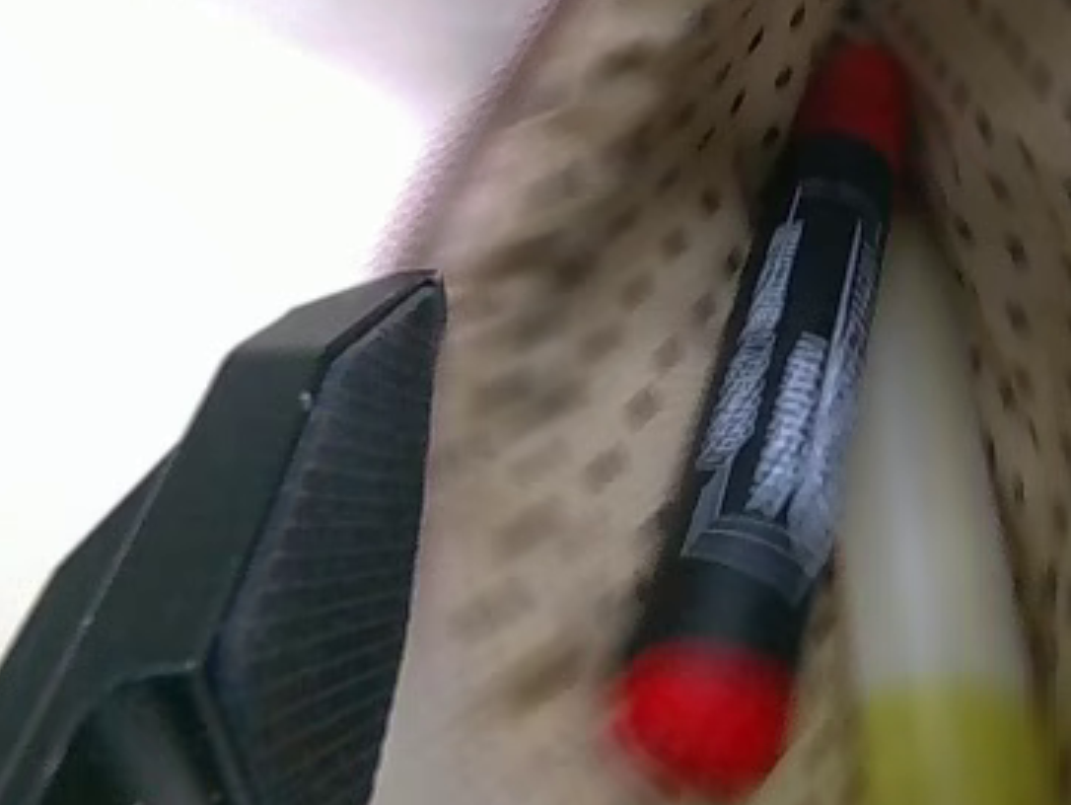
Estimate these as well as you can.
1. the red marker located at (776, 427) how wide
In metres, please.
0.02 m wide.
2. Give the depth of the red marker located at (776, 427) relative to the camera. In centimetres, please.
15 cm from the camera.
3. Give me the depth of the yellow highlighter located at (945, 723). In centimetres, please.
It's about 14 cm away.
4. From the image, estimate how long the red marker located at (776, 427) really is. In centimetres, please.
Looks like 10 cm.
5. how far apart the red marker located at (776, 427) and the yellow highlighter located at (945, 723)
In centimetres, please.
roughly 4 cm
